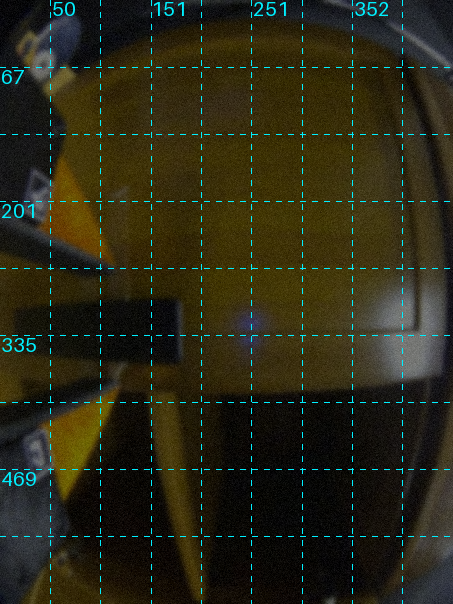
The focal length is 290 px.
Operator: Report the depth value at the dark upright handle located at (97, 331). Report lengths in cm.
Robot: It's 13.7 cm away.
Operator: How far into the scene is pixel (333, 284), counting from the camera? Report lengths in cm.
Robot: Maybe 14.4 cm.
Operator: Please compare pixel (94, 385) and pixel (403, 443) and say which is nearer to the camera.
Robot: Pretty sure it's pixel (94, 385).
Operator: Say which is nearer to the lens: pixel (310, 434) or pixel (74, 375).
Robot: Looks like pixel (74, 375).
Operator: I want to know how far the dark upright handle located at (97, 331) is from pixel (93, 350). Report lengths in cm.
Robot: ~1.2 cm
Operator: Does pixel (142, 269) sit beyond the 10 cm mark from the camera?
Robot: Yes.
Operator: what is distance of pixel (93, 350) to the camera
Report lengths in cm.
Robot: Depth: 13.8 cm.
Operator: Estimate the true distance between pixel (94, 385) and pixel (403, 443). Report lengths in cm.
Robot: About 25.5 cm apart.
